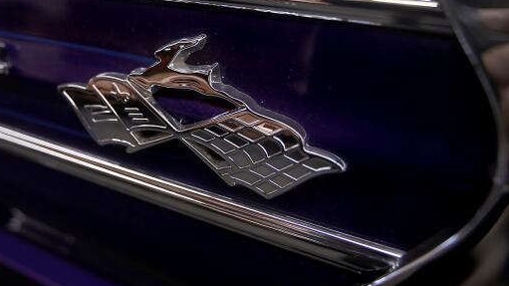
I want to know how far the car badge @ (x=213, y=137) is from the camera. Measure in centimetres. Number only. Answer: 37.4
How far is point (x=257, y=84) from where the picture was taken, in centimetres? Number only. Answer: 35.7
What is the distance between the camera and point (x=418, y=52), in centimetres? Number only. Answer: 32.3
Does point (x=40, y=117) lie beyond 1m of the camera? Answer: nope
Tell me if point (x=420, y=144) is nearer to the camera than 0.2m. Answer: nope
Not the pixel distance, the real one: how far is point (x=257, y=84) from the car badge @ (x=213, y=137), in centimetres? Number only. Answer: 3.3
